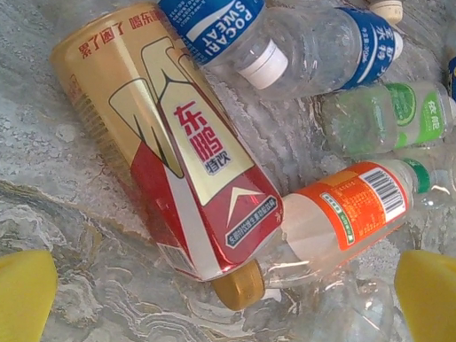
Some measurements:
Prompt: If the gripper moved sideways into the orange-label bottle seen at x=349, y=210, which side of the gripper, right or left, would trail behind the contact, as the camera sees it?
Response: left

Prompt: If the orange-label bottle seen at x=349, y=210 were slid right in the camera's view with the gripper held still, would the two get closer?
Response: no

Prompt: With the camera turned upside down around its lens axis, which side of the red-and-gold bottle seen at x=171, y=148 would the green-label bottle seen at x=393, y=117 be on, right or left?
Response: left

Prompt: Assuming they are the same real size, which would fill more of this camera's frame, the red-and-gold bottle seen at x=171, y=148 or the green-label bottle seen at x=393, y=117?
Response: the red-and-gold bottle

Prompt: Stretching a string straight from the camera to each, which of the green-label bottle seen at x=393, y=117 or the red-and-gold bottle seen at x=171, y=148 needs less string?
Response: the red-and-gold bottle

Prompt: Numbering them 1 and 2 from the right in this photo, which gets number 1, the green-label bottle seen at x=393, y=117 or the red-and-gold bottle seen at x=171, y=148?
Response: the green-label bottle

